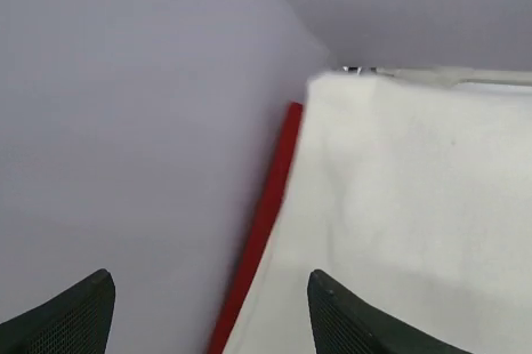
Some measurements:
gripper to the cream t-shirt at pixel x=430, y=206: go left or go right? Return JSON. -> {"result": "right"}
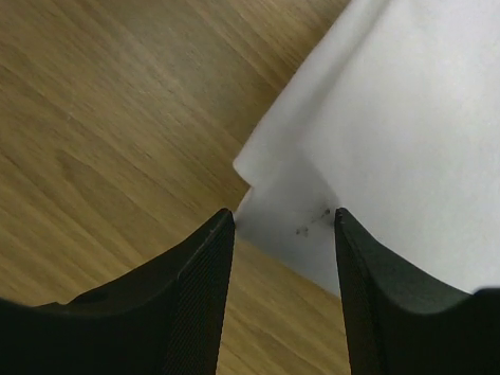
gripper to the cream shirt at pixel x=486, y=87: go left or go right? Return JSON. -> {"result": "right"}
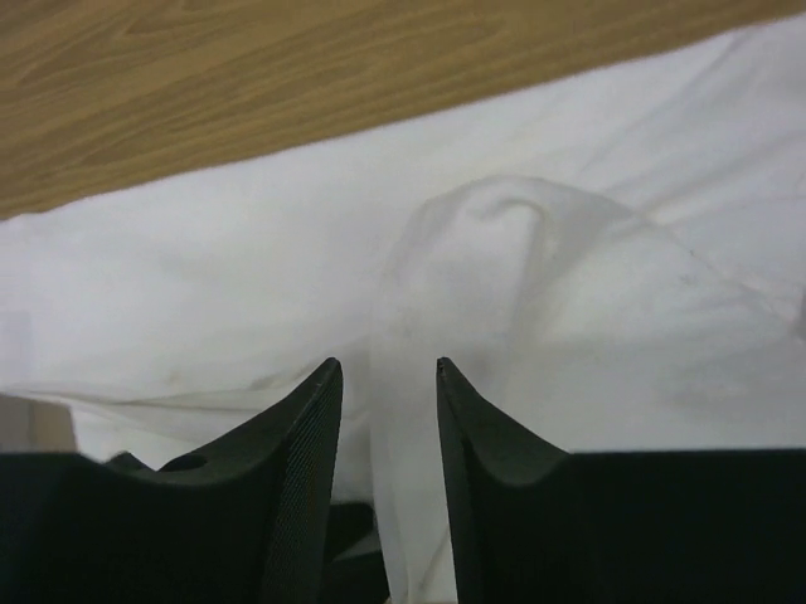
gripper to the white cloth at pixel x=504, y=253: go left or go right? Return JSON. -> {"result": "right"}
